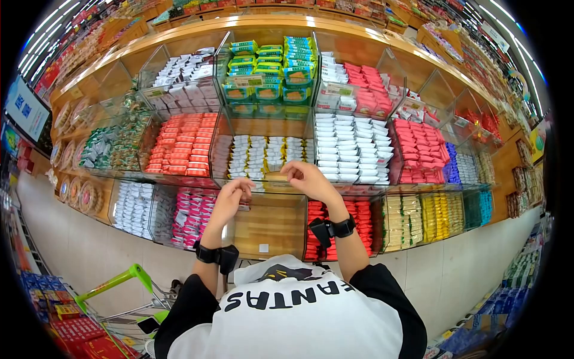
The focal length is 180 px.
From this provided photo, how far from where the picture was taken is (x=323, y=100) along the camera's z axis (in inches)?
20.99

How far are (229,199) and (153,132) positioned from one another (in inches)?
19.19

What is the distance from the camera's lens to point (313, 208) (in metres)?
0.66

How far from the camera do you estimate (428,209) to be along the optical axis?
2.140 feet

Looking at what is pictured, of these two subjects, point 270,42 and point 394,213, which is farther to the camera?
point 394,213

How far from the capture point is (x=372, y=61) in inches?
22.57

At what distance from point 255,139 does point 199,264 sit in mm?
508

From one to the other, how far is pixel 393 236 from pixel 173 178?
847mm

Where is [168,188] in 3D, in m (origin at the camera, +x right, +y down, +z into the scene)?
(-0.485, 0.078, 0.713)

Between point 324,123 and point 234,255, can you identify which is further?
point 324,123

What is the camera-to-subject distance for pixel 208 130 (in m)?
0.55

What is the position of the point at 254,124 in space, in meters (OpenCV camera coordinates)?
(-0.099, -0.192, 0.739)

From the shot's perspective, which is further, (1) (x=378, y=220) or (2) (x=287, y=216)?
(2) (x=287, y=216)

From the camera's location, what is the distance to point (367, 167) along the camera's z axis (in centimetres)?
50.7

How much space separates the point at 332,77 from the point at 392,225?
586 millimetres

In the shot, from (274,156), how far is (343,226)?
0.41m

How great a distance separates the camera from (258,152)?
69.8 cm

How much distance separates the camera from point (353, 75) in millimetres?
577

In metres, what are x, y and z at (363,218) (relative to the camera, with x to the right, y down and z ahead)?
(0.337, 0.190, 0.651)

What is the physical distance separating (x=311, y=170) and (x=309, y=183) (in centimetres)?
2.6

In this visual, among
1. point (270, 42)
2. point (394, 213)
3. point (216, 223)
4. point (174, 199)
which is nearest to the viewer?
point (216, 223)

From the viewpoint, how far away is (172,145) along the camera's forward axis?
0.53 metres

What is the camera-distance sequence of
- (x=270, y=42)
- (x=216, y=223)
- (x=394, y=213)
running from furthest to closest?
(x=394, y=213)
(x=270, y=42)
(x=216, y=223)
